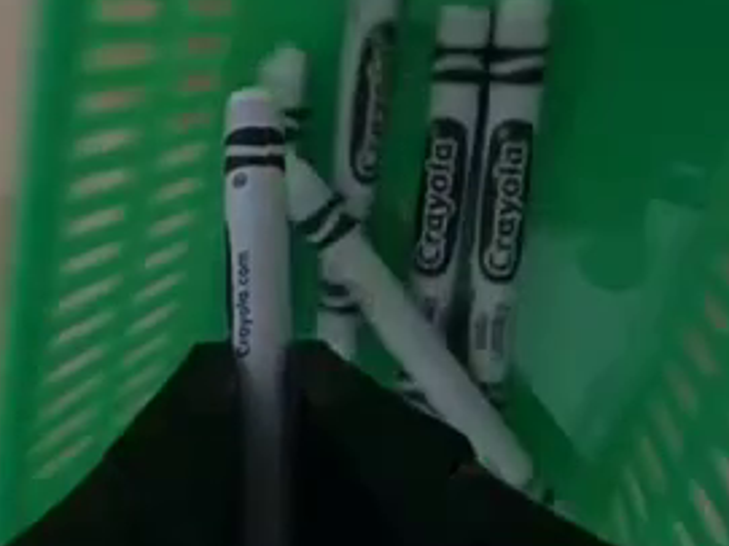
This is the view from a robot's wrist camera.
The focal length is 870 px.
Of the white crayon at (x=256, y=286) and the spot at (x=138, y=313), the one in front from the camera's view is the white crayon at (x=256, y=286).
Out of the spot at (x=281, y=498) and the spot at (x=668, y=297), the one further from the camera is the spot at (x=668, y=297).
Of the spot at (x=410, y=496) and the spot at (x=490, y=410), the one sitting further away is the spot at (x=490, y=410).
